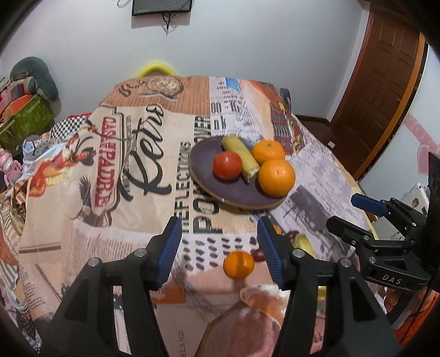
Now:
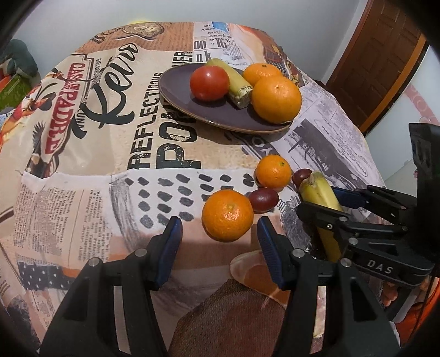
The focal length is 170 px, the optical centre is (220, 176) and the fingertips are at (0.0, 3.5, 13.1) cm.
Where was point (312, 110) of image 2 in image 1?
[307, 174]
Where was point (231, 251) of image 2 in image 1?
[240, 284]
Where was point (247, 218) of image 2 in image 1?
[251, 266]
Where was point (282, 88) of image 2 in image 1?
[280, 171]
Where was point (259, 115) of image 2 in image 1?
[263, 190]
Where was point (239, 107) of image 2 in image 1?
[249, 182]
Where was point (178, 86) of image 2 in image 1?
[203, 163]
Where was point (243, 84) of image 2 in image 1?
[252, 164]
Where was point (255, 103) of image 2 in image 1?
[260, 182]
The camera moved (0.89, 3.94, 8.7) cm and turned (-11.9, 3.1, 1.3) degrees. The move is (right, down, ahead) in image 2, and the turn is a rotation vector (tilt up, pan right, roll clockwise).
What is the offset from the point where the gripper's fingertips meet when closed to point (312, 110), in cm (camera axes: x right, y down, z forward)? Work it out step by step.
Match in image 1: (307, 174)
Lens distortion: too large to triangulate
Depth: about 25.7 cm
Right of the camera: about 16.6 cm
Down from the camera: about -12.0 cm
Offset = (right, down, depth) - fingertips = (16.6, -12.0, 25.7) - (0.0, 3.5, 13.1) = (16.6, -15.5, 12.6) cm
Would closing now pinch that exact spot? no
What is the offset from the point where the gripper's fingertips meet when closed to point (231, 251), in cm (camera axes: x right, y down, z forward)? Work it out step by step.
Match in image 1: (240, 284)
Lens distortion: too large to triangulate
Depth: about 11.9 cm
Right of the camera: about 0.8 cm
Down from the camera: about 5.6 cm
Offset = (right, down, depth) - fingertips = (0.8, 5.6, 11.9) - (0.0, 3.5, 13.1) = (0.8, 2.1, -1.2) cm
Would closing now pinch that exact spot? maybe
